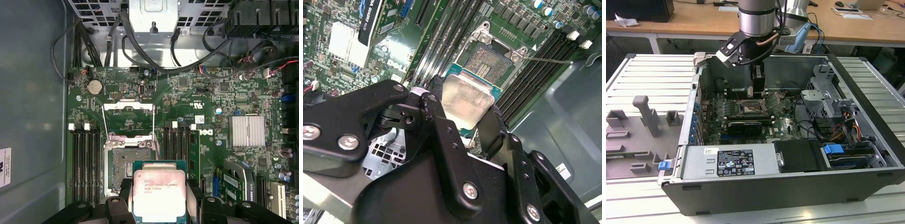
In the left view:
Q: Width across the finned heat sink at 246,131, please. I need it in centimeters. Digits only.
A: 4.6
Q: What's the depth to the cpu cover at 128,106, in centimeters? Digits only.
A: 25.8
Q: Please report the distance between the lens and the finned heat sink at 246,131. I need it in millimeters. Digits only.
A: 248
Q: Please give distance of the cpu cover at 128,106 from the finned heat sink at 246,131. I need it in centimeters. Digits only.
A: 16.3
